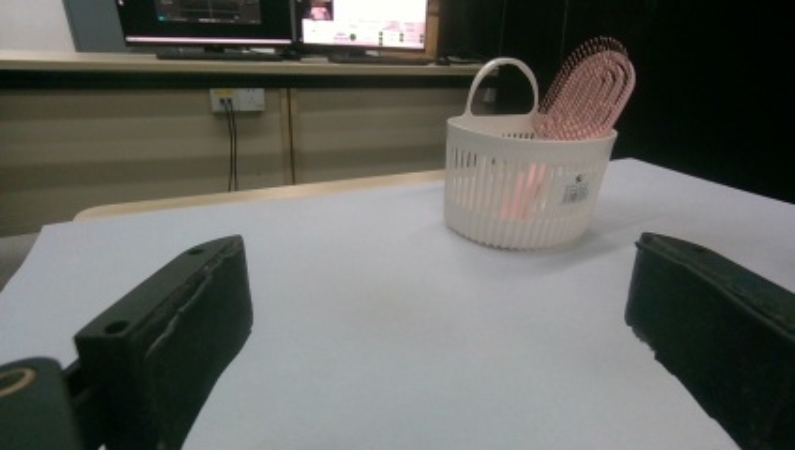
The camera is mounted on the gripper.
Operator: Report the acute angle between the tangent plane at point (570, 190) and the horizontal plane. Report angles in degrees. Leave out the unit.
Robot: 88
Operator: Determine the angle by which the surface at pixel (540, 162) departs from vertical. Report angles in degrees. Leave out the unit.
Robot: 3
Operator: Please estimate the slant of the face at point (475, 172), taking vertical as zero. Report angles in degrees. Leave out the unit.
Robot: 5
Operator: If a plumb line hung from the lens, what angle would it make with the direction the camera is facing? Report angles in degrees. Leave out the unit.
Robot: 65
